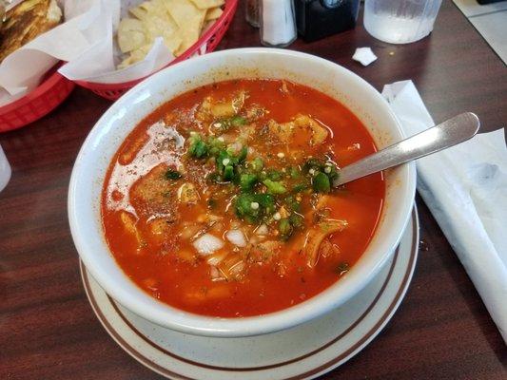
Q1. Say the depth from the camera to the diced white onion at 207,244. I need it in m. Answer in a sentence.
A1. I'd estimate 0.388 m.

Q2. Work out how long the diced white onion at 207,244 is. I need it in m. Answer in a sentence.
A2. That's around 0.016 m.

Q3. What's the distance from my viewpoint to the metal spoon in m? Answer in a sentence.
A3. It's about 0.367 m away.

